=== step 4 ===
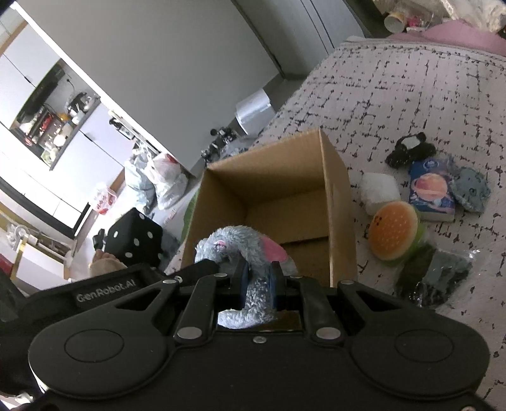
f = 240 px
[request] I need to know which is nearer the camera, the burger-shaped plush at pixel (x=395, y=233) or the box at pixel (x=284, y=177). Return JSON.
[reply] {"value": "burger-shaped plush"}
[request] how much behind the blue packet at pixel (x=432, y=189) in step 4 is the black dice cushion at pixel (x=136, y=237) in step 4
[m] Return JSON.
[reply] {"value_m": 0.835}
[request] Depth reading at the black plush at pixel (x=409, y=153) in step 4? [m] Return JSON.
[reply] {"value_m": 0.229}
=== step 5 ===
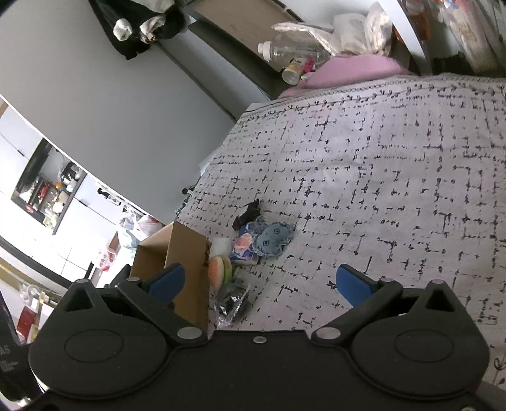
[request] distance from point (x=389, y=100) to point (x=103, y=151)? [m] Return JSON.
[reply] {"value_m": 1.404}
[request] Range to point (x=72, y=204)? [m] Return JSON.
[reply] {"value_m": 1.904}
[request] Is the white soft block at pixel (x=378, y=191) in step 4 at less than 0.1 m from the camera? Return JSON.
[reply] {"value": false}
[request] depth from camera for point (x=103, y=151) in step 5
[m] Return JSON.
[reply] {"value_m": 1.138}
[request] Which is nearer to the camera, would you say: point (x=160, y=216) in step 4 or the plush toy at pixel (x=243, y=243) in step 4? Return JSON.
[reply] {"value": "plush toy at pixel (x=243, y=243) in step 4"}
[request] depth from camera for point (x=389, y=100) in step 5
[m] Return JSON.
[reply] {"value_m": 0.332}
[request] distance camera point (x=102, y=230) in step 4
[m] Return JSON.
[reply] {"value_m": 1.778}
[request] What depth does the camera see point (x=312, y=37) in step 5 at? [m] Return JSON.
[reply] {"value_m": 0.531}
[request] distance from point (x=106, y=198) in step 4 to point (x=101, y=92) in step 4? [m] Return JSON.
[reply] {"value_m": 1.299}
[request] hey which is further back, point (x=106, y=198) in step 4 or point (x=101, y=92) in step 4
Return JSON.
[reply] {"value": "point (x=106, y=198) in step 4"}
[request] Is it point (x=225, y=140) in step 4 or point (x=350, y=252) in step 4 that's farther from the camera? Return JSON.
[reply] {"value": "point (x=225, y=140) in step 4"}
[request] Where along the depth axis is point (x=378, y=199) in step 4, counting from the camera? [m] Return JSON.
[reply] {"value_m": 0.220}
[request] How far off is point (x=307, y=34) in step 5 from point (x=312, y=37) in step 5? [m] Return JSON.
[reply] {"value_m": 0.019}
